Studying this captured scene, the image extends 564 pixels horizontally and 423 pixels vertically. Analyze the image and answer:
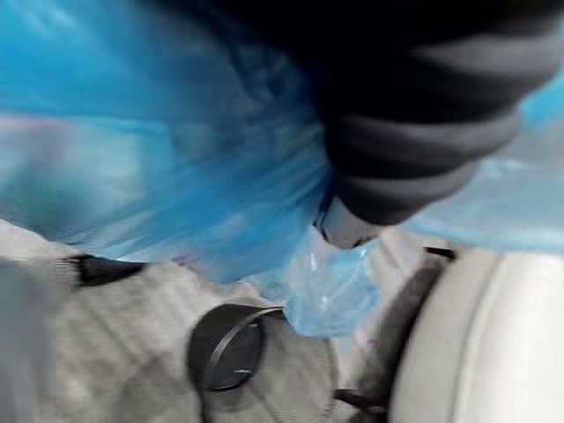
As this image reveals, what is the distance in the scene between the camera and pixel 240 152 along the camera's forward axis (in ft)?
0.27

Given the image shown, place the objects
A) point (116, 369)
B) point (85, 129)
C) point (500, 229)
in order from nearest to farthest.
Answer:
1. point (85, 129)
2. point (500, 229)
3. point (116, 369)

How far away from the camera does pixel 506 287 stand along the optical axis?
1.966ft

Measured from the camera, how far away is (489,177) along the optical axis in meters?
0.12

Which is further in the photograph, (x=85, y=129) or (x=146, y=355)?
(x=146, y=355)

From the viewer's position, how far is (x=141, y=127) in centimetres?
6.6

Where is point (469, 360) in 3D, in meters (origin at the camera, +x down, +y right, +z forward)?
(0.271, 0.341, 0.509)

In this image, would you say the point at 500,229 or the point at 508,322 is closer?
the point at 500,229

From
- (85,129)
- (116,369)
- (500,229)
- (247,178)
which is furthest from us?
(116,369)

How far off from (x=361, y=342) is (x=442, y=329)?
0.27 meters

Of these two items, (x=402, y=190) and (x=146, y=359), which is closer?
(x=402, y=190)

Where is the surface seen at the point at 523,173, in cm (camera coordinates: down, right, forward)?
(-2.0, 10.0, 11.5)

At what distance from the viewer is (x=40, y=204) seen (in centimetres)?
6.8

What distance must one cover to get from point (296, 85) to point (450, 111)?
42 mm

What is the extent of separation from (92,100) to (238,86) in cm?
3.3

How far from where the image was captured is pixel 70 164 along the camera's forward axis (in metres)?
0.06

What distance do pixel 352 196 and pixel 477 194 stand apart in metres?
0.09

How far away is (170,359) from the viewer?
0.54 meters

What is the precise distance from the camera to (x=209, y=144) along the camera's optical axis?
2.97 inches

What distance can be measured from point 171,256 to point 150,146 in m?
0.05

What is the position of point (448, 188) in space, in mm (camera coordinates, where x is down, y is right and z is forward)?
(-7, 36, 60)

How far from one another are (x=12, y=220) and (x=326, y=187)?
95mm

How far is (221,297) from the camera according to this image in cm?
61.0
